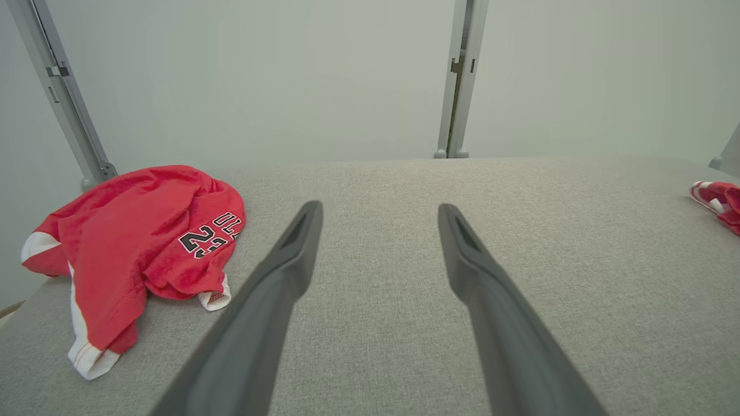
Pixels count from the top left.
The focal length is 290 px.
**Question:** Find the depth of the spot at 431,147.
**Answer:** About 89.5 centimetres

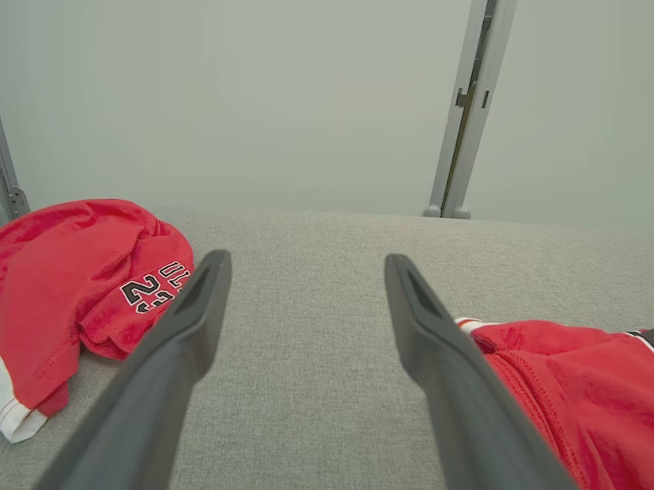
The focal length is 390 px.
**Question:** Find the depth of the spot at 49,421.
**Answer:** About 22.0 centimetres

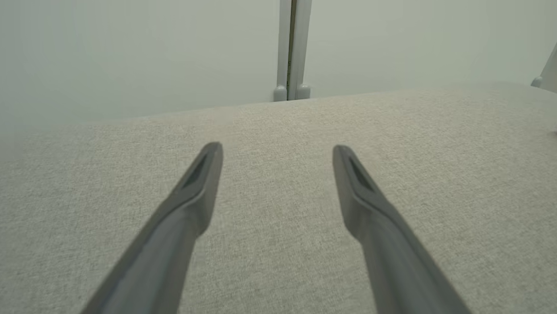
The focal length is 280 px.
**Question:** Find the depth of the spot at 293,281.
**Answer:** About 17.5 centimetres

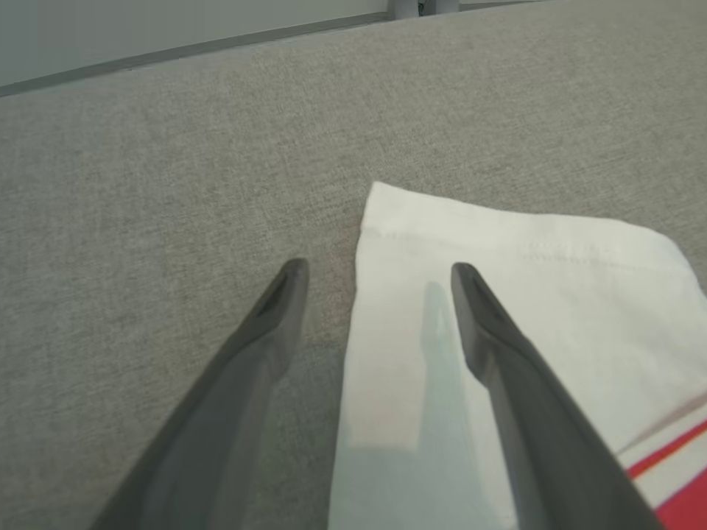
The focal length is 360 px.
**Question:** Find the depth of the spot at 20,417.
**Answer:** About 10.5 centimetres

